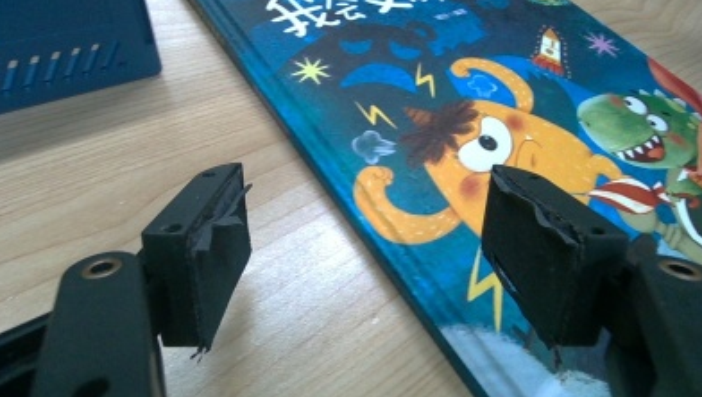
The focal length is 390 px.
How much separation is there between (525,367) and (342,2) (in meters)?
0.185

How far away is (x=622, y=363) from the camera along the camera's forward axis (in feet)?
0.227

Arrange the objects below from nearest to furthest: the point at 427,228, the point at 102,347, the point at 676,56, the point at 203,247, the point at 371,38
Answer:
the point at 102,347 → the point at 203,247 → the point at 427,228 → the point at 371,38 → the point at 676,56

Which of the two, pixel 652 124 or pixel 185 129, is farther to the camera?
pixel 652 124

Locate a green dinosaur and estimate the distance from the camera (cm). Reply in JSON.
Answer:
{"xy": [643, 131], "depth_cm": 18.9}

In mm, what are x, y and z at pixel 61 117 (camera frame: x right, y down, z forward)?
(-111, -31, 145)

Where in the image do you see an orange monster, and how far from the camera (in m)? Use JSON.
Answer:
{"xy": [473, 151], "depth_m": 0.161}

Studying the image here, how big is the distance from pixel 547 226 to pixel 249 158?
108 mm

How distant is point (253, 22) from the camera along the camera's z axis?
18.2 centimetres

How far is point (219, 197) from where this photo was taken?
3.38 inches

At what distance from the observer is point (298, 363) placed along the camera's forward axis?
113 mm

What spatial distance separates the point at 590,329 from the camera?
7.7 centimetres

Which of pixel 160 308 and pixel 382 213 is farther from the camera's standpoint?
pixel 382 213

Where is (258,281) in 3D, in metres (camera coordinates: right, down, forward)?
(-0.030, 0.027, 0.125)

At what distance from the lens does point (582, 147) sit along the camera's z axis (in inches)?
6.88

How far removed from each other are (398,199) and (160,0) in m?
0.160

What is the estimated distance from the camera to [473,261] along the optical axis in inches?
5.29

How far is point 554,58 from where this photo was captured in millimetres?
210

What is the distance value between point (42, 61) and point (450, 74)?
0.546ft
